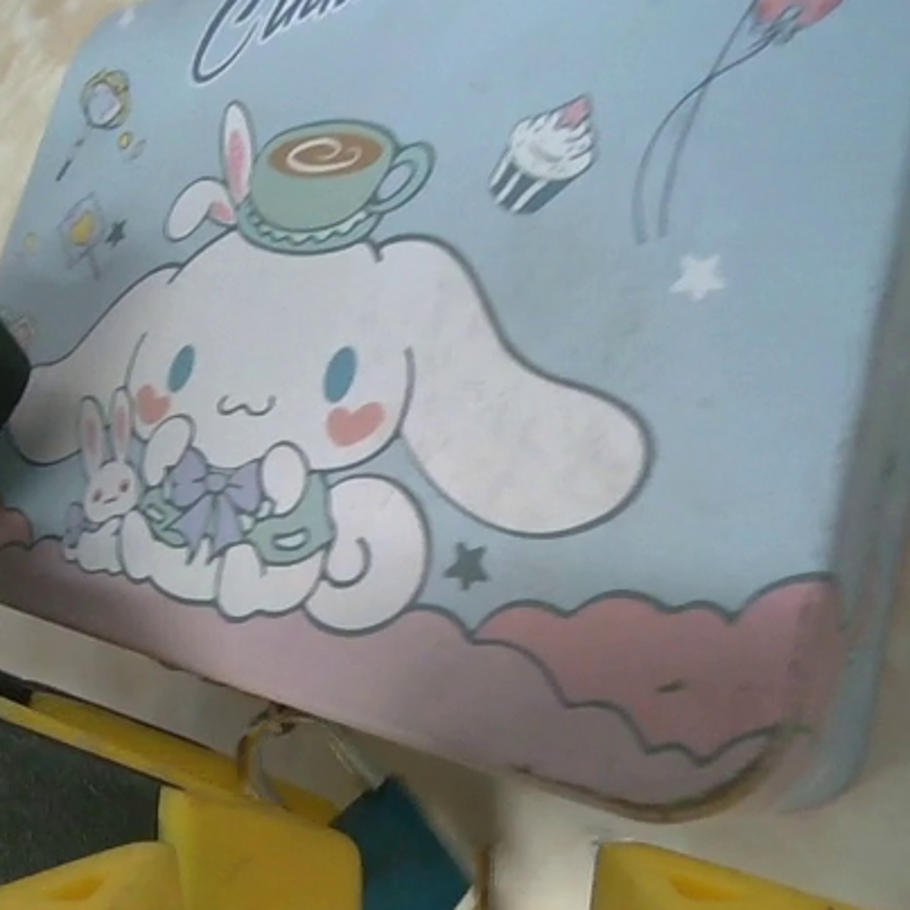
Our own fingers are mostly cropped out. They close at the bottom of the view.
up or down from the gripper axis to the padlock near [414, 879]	down
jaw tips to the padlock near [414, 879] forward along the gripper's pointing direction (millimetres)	39
